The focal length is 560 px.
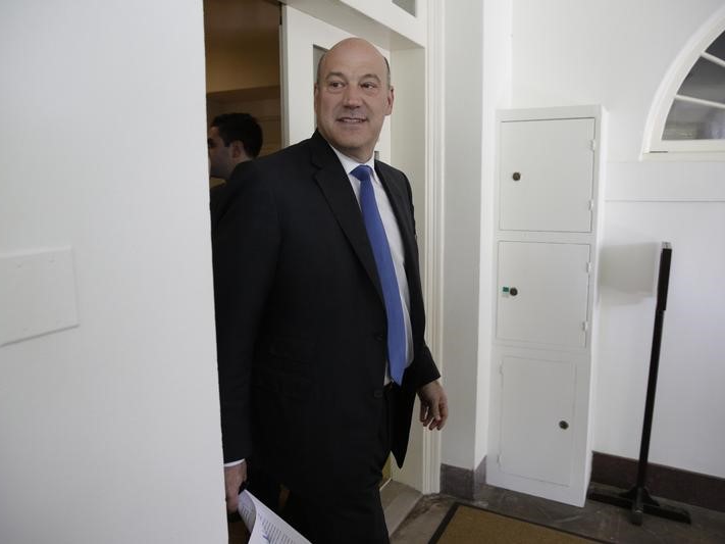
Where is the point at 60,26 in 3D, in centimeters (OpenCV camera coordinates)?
(-40, -33, 74)

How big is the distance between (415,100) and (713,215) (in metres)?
1.57

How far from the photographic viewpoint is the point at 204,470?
1038mm

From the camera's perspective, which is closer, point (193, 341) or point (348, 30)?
point (193, 341)

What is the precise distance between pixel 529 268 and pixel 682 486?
139 centimetres

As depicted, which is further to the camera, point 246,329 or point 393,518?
point 393,518

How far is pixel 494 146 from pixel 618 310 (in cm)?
110

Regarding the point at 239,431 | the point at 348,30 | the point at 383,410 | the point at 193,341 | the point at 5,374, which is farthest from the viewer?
the point at 348,30

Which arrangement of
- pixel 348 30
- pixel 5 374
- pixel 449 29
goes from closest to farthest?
pixel 5 374, pixel 348 30, pixel 449 29

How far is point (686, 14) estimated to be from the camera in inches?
105

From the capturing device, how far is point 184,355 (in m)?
0.98

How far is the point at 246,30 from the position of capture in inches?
136

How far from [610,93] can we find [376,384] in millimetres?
2148

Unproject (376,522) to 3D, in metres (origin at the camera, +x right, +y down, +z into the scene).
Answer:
(0.04, 0.69, 1.55)

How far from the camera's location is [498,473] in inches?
117

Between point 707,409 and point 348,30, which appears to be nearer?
point 348,30

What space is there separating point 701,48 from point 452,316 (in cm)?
179

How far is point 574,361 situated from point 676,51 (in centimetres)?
158

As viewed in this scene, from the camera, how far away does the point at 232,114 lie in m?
2.51

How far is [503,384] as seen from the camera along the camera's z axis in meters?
2.91

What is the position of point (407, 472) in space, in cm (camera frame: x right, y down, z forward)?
(23, 104, 291)

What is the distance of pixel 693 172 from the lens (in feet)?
8.94

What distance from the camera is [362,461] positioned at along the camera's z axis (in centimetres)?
152
